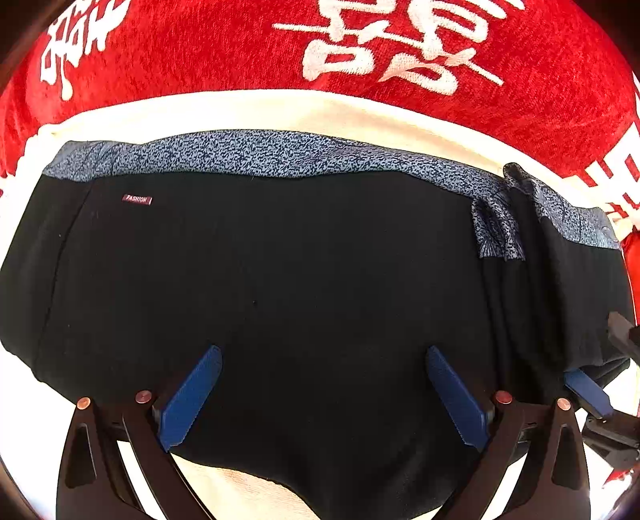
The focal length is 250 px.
Depth reading at point column 442, row 307?
A) 0.01 m B) 0.06 m C) 0.03 m D) 0.12 m
Answer:
D) 0.12 m
the depth at point column 226, row 287?
A) 0.12 m B) 0.56 m C) 0.06 m D) 0.26 m
Answer:
A) 0.12 m
At what distance from the camera does point column 474, row 269 appear?
A) 0.06 m B) 0.12 m C) 0.24 m D) 0.03 m
Answer:
B) 0.12 m
How far is point column 271, row 256 located from point column 474, row 269?
A) 0.06 m B) 0.12 m
Answer:
B) 0.12 m
